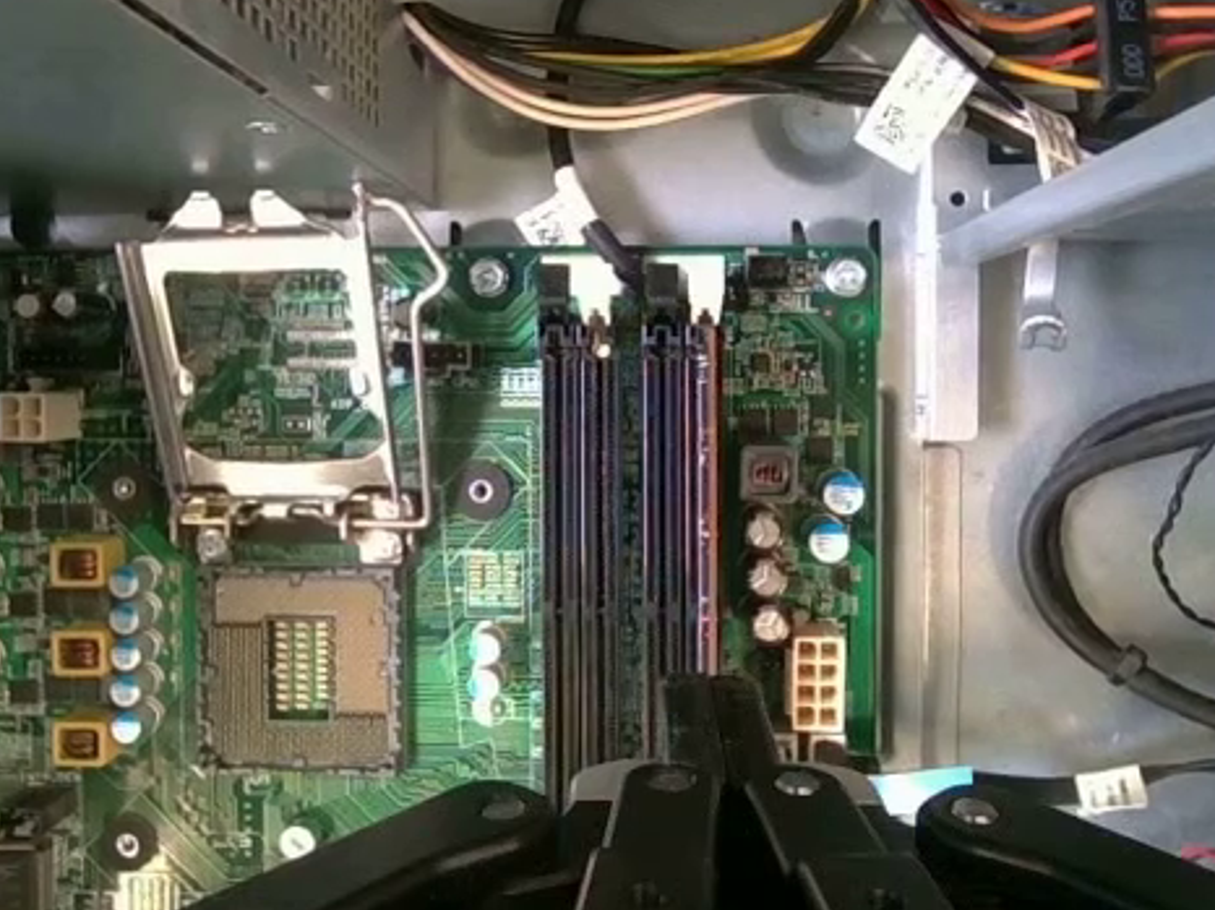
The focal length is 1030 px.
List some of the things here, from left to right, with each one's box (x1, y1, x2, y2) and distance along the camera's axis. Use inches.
silver CPU socket bracket: [117, 188, 448, 566], 8.1 in
black cable: [581, 219, 644, 292], 8.0 in

